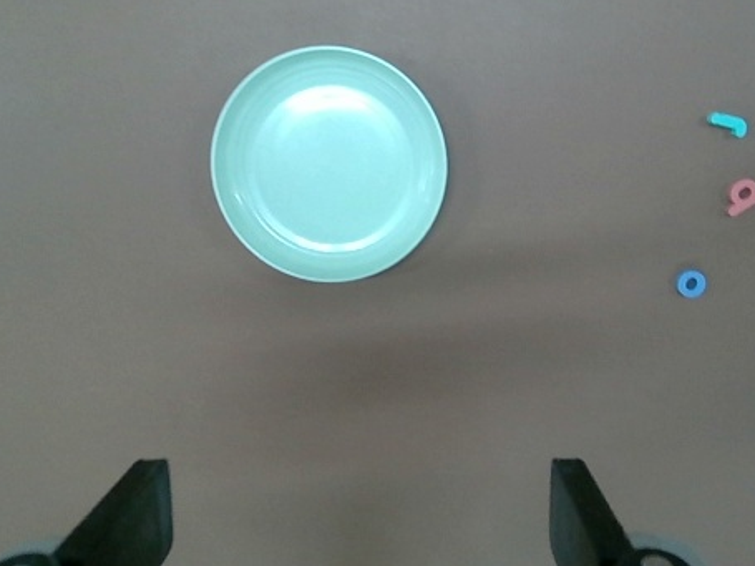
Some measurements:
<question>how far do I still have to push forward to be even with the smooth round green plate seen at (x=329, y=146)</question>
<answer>Around 0.402 meters forward.</answer>
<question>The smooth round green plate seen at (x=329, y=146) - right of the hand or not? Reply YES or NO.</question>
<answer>NO</answer>
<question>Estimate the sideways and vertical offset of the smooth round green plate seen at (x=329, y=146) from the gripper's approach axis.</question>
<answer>It's 0.054 meters left and 0.099 meters up in the gripper's frame.</answer>
